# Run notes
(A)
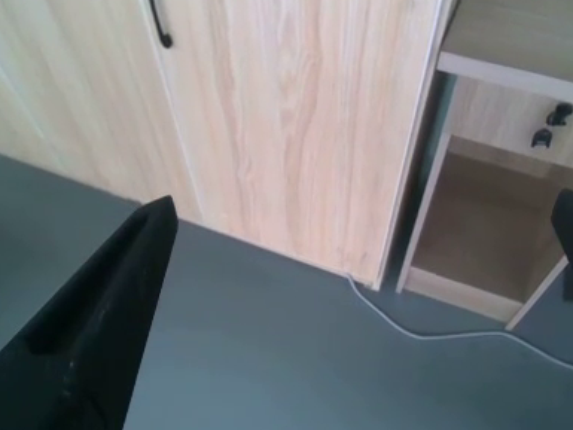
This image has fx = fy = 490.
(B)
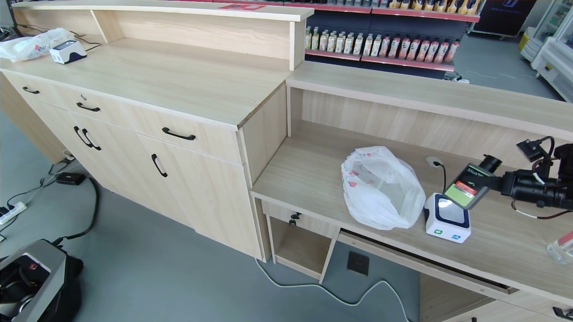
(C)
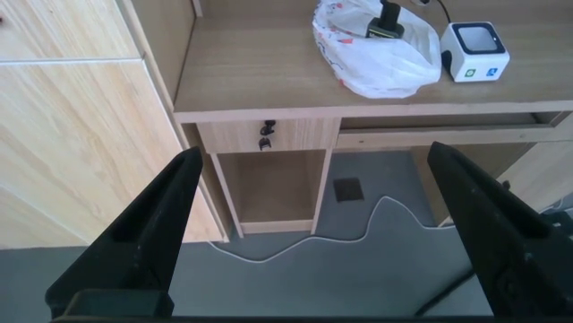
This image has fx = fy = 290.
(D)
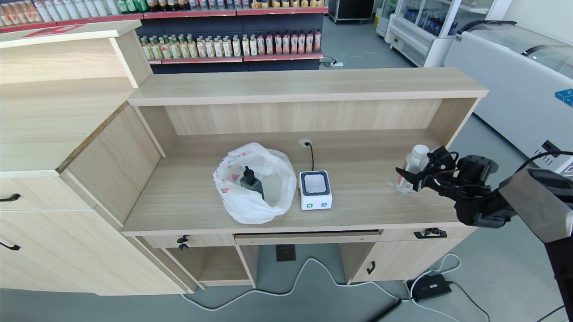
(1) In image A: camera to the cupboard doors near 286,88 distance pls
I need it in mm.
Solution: The cupboard doors near 286,88 sit 780 millimeters from the camera.
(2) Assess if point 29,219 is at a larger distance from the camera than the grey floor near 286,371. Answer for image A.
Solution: Yep
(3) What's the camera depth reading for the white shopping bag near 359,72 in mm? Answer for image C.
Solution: The depth at the white shopping bag near 359,72 is 544 millimeters.
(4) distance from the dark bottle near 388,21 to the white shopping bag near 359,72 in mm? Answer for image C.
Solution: Going straight from the dark bottle near 388,21 to the white shopping bag near 359,72 covers 101 millimeters.
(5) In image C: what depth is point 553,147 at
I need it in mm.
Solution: Measured from the camera, point 553,147 is 734 millimeters away.
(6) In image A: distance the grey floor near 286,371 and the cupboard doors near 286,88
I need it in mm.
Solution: A string stretched from the grey floor near 286,371 to the cupboard doors near 286,88 would measure 614 millimeters.
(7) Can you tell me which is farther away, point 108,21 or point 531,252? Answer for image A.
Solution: Measured from the camera, the farther of point 108,21 and point 531,252 is point 531,252.
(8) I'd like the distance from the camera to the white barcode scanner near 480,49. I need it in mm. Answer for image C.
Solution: The depth at the white barcode scanner near 480,49 is 578 millimeters.
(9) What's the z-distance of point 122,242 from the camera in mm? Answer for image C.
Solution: The depth at point 122,242 is 85 millimeters.
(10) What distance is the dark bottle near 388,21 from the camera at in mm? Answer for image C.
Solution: The z-distance from the camera to the dark bottle near 388,21 is 526 millimeters.
